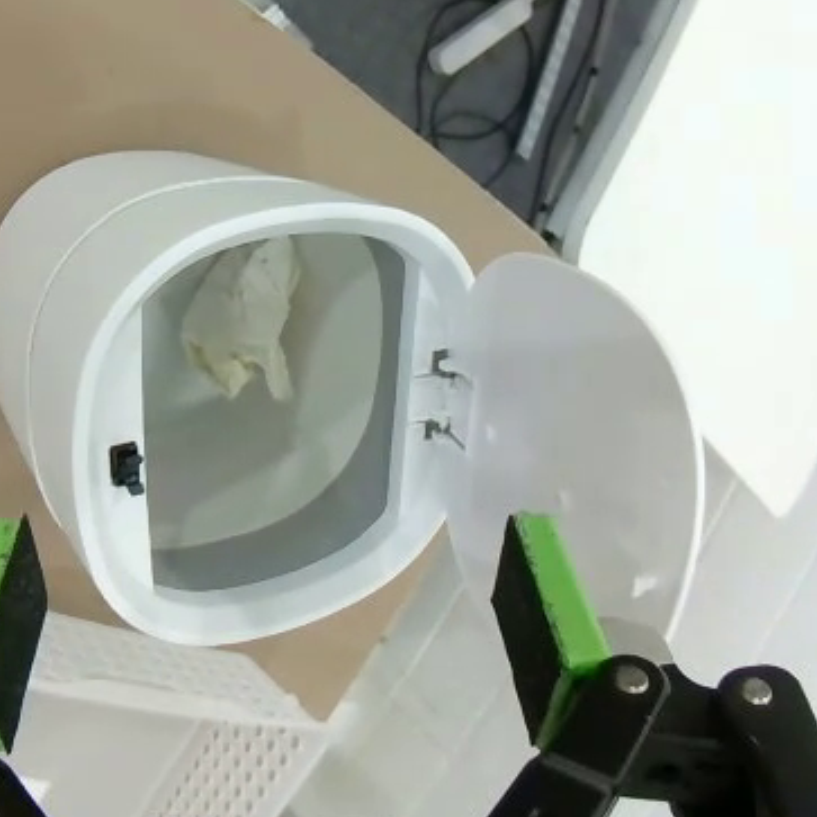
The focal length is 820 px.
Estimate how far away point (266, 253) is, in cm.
30.9
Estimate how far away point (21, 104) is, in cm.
29.1
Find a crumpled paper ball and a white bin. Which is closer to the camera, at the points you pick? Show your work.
Crumpled paper ball: at (244, 318), depth: about 32.9 cm
White bin: at (55, 349), depth: about 20.5 cm
Depths: 20.5 < 32.9
Answer: white bin
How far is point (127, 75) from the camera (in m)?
0.31
